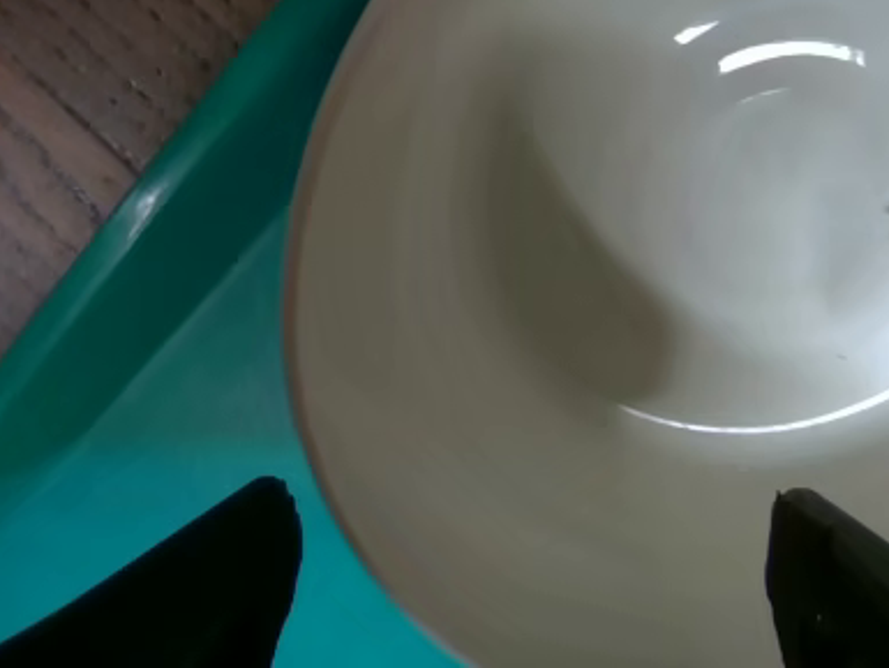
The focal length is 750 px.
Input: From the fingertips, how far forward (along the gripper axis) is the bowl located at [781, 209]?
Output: 3.4 cm
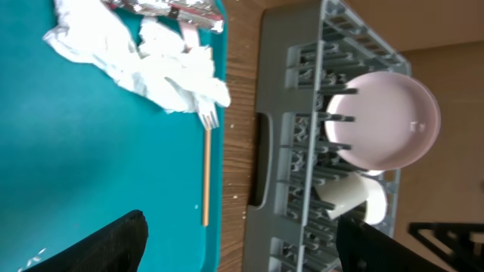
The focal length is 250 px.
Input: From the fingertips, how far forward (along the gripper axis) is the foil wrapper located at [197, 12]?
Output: 22.2 cm
